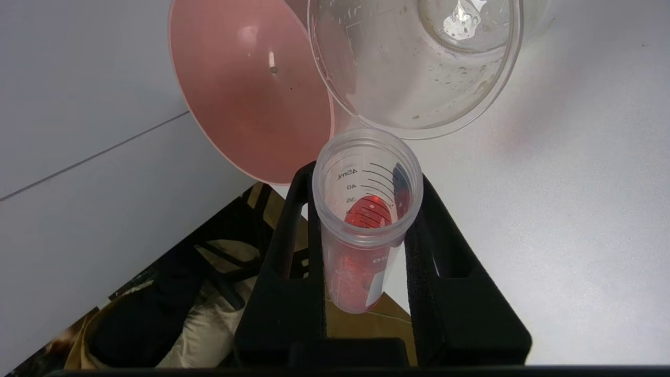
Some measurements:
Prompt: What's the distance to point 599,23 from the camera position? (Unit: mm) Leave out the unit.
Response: 169

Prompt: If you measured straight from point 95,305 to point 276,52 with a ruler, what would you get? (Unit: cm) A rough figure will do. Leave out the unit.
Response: 60

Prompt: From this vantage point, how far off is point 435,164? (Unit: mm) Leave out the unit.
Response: 268

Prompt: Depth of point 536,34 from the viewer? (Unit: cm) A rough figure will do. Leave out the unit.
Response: 19

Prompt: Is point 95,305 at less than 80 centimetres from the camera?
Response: yes

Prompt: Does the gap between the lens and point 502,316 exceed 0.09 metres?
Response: no

